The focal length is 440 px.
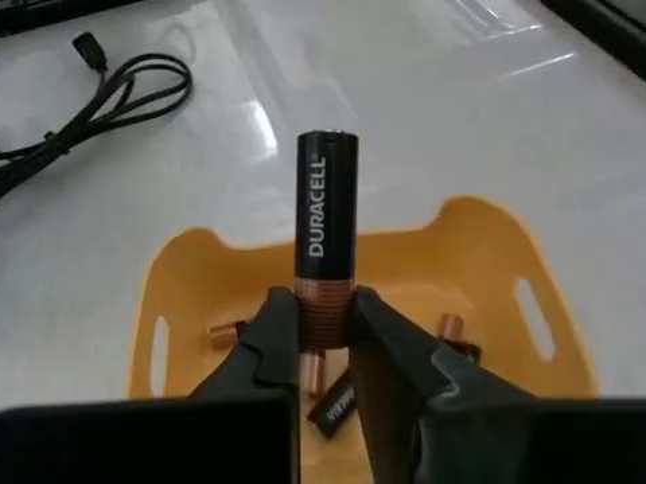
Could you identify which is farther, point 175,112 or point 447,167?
point 175,112

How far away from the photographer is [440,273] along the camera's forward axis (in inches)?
9.21

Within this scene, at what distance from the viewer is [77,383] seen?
222 millimetres

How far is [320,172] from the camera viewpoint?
10.1 centimetres

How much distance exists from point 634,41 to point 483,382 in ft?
1.244

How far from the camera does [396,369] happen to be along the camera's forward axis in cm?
7.2

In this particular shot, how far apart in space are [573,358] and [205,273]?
6.08 inches

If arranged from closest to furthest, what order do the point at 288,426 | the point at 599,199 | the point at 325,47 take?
the point at 288,426
the point at 599,199
the point at 325,47

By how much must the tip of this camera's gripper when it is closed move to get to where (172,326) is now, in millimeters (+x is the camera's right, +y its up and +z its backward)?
(-69, -19, -82)

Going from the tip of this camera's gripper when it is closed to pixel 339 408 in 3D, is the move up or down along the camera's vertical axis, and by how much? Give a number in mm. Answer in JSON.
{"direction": "down", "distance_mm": 54}

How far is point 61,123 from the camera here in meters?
0.350

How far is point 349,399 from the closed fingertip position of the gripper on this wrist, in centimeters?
10.2

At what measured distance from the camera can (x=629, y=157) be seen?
0.290 m

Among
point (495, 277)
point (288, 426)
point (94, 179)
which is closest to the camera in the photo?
point (288, 426)

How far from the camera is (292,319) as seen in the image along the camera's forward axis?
0.285 feet

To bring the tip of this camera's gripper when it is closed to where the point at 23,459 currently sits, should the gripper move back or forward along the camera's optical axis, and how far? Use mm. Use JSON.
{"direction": "back", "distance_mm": 74}

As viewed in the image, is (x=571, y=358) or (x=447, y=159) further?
(x=447, y=159)

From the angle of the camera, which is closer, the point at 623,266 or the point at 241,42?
the point at 623,266

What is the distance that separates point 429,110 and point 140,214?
218 millimetres

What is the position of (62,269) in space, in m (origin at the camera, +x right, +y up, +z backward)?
(-0.163, -0.017, -0.265)

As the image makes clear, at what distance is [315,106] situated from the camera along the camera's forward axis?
0.339m

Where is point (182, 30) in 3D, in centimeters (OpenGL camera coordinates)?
(-13.7, 20.7, -42.1)

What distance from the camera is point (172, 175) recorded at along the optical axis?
1.005 feet

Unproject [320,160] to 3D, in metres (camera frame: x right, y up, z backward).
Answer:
(-0.001, 0.018, -0.100)

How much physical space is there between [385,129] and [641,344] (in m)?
0.195

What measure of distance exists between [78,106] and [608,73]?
0.420 metres

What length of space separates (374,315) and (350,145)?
38 millimetres
